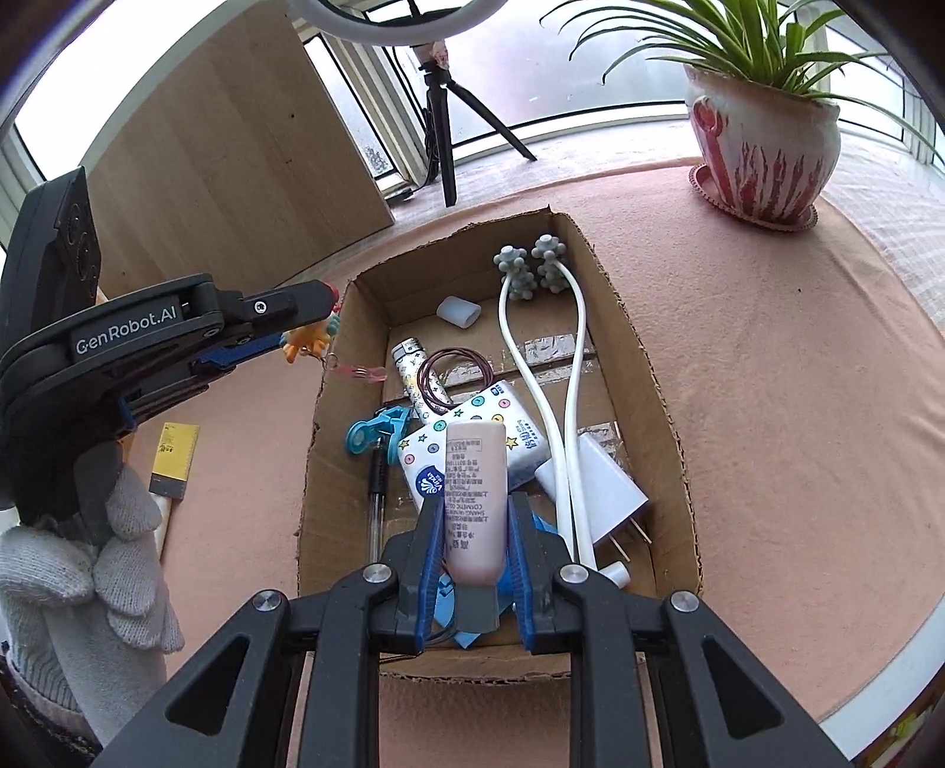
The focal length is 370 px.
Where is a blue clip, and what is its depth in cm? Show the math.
Location: (372, 429)
Edge pixels: (355, 422), (403, 436)
Size in the image = √((403 - 355)² + (436 - 422)²) = 50 px
Physical size ≈ 3.0 cm
Depth = focal length × physical size / size in the image = 370 × 3.0 / 50 = 22.2 cm
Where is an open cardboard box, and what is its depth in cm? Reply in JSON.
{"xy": [662, 414], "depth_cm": 13.2}
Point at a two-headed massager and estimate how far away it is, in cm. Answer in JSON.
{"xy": [511, 261], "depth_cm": 22.6}
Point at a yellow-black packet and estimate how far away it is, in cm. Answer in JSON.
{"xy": [175, 458], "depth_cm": 31.8}
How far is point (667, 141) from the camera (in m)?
0.358
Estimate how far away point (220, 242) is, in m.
0.390
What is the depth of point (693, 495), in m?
0.164
